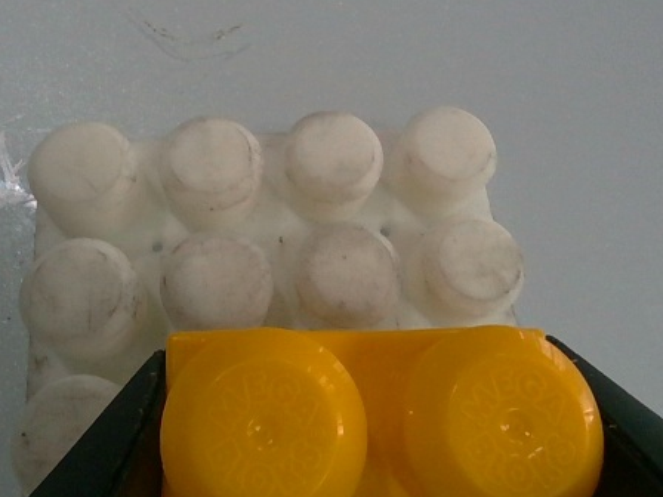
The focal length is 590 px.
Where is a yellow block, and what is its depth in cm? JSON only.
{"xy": [321, 434], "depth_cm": 7.1}
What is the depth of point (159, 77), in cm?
18.3
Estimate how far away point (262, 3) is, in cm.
19.8
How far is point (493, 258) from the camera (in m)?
0.133
